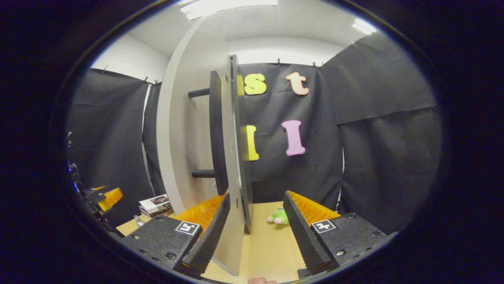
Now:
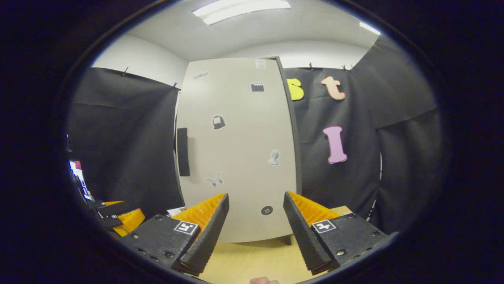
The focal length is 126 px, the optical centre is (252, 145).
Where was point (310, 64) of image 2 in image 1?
[278, 60]
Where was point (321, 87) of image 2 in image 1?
[285, 82]
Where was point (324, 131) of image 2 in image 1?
[283, 124]
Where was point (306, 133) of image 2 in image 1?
[265, 126]
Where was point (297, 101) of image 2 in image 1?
[258, 95]
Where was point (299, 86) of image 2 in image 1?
[262, 80]
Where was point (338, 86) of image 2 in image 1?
[302, 81]
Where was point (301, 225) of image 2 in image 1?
on the gripper
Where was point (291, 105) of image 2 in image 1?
[235, 102]
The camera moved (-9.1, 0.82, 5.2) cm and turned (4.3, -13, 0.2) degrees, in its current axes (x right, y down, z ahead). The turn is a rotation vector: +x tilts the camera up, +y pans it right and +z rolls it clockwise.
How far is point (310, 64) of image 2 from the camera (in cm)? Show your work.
In image 1: (278, 60)
Lens distortion: too large to triangulate
Depth ≈ 88.0 cm
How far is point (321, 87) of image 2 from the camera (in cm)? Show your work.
In image 1: (285, 82)
Lens distortion: too large to triangulate
Depth ≈ 84.1 cm
